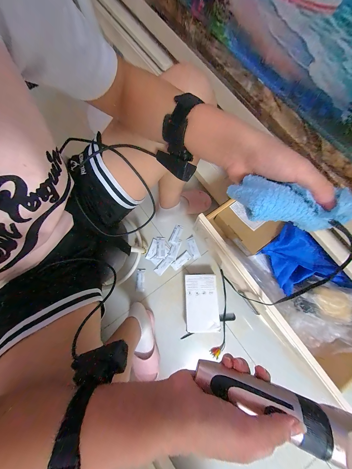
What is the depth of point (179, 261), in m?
0.656
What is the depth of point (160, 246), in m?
0.655
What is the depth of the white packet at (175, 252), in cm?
66.5
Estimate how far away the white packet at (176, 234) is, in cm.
67.4
